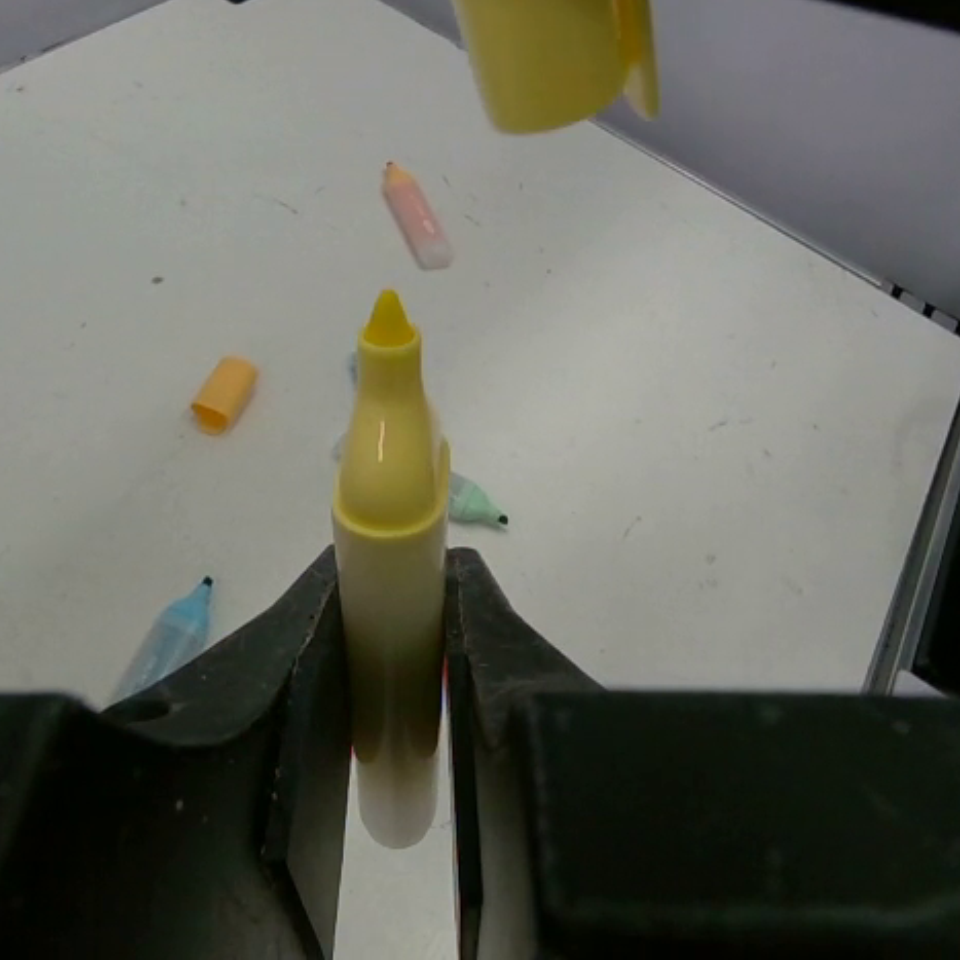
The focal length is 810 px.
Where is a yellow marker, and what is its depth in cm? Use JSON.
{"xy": [391, 492], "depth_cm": 9.4}
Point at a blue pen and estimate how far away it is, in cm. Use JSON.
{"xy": [175, 640], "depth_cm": 37.5}
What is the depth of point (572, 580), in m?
0.448
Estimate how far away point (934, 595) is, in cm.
48.1
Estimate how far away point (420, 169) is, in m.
0.609
